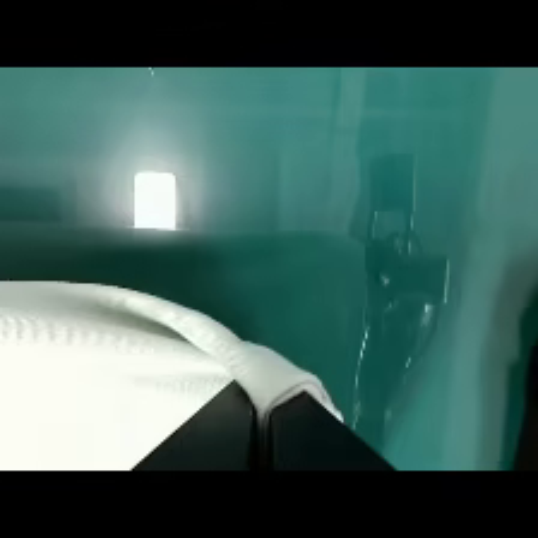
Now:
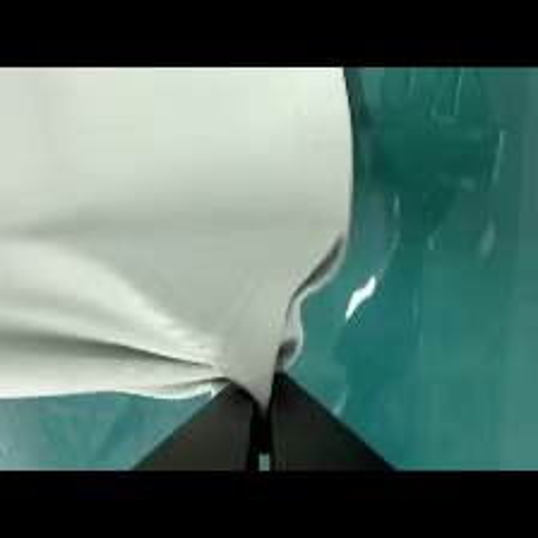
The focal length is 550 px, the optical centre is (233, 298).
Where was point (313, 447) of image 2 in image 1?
on the gripper
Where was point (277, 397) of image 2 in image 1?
on the gripper
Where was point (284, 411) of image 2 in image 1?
on the gripper
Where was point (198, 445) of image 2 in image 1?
on the gripper
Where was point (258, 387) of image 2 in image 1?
on the gripper
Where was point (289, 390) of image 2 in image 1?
on the gripper
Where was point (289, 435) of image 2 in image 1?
on the gripper
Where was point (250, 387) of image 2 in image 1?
on the gripper
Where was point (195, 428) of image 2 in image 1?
on the gripper
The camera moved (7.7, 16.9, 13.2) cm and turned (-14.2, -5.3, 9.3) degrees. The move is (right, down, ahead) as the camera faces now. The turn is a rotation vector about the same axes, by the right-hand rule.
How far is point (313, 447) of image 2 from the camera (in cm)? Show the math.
In image 1: it moves with the camera, so can't triangulate
Depth ≈ 11.2 cm
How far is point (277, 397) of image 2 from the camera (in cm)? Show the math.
In image 1: it moves with the camera, so can't triangulate
Depth ≈ 14.3 cm
